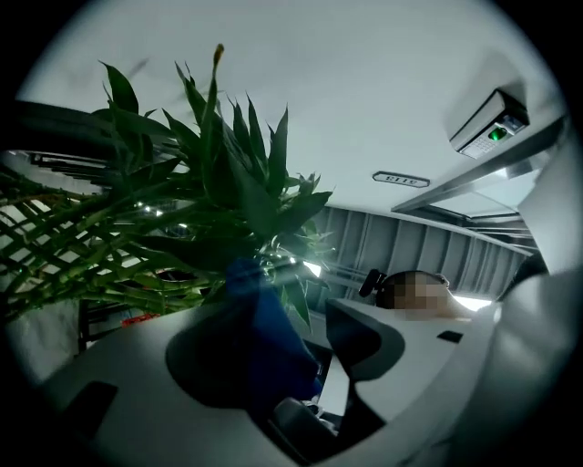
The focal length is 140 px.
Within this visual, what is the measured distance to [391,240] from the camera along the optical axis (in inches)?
68.91

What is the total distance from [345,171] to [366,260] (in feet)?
5.758

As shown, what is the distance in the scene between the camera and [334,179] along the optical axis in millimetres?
720

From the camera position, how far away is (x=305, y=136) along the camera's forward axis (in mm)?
362

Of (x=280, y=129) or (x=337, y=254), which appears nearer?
(x=280, y=129)

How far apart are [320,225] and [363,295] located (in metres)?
1.894

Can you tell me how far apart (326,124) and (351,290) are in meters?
2.282

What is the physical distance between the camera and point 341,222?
206.5cm

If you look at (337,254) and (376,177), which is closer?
(376,177)

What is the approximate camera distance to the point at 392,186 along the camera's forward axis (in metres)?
0.612

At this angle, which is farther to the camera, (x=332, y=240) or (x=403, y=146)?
(x=332, y=240)

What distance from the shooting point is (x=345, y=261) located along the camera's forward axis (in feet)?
6.703

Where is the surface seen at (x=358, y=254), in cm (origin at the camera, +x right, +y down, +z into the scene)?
(104.6, 34.2, 194.8)

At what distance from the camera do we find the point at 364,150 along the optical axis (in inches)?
14.41

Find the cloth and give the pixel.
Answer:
(269, 337)

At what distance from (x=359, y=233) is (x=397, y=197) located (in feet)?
4.110

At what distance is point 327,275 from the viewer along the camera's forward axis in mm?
2106

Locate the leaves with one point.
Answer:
[218, 209]

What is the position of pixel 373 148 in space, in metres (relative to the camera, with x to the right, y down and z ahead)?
(0.256, -0.253, 0.343)
